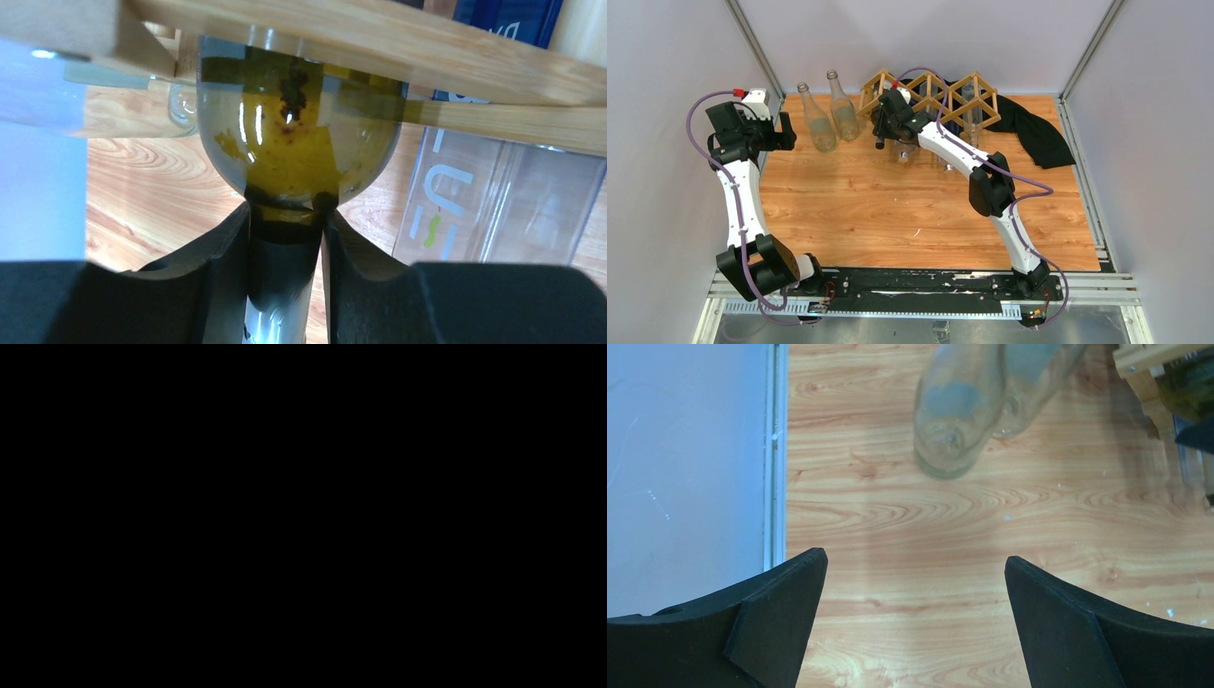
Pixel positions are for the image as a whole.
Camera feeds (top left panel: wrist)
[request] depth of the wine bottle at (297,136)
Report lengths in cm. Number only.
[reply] 9.7
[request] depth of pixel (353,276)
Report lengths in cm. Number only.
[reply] 6.4
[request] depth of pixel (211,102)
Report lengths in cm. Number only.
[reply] 10.2
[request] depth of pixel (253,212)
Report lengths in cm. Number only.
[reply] 12.1
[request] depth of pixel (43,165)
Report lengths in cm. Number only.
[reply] 44.6
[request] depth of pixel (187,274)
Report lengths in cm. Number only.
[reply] 6.2
